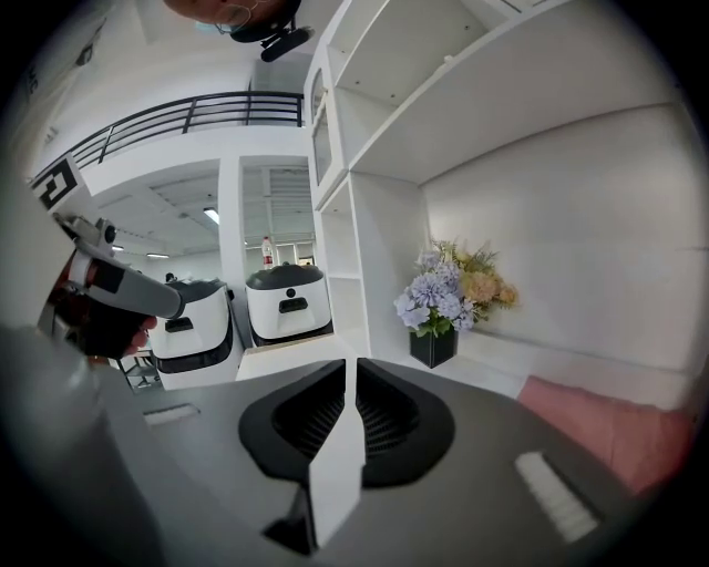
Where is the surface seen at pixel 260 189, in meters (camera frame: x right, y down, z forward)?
(-1.480, -1.448, 2.284)

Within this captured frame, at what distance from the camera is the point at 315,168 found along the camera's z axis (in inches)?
21.87

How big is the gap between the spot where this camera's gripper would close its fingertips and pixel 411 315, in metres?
0.220

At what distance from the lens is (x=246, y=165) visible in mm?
1486

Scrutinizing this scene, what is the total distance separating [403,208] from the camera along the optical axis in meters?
0.423

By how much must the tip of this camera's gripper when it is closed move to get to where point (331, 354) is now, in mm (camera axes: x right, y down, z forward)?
(-63, 189, 406)

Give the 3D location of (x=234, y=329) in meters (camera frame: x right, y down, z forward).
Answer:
(-0.855, 0.354, 1.026)

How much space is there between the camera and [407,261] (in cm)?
43.3

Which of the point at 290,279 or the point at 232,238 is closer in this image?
the point at 290,279

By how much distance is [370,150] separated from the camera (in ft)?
0.908

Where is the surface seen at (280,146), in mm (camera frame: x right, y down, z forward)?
(-794, -1464, 1454)

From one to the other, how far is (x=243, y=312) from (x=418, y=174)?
5.481ft

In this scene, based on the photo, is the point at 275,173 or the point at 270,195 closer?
the point at 275,173

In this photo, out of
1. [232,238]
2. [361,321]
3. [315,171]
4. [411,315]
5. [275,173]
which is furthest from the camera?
[275,173]

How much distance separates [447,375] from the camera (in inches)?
13.18

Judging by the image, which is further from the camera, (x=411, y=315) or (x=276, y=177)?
(x=276, y=177)

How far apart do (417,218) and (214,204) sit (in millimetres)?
3399

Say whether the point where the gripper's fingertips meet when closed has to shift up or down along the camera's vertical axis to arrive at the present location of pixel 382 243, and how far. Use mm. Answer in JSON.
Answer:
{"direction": "up", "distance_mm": 144}

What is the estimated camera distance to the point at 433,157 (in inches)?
12.01

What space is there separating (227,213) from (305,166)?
3.502 feet

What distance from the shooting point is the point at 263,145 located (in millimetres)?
1381

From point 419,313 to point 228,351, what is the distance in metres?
1.121

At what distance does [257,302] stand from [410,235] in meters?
0.886

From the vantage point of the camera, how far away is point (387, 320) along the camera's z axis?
16.32 inches

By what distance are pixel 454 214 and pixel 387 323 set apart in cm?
33.9

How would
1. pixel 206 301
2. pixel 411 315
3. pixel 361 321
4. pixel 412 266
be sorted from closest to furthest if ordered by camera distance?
pixel 411 315 < pixel 412 266 < pixel 361 321 < pixel 206 301

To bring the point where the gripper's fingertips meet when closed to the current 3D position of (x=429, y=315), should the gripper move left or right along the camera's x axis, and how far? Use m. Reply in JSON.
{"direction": "right", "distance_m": 0.150}
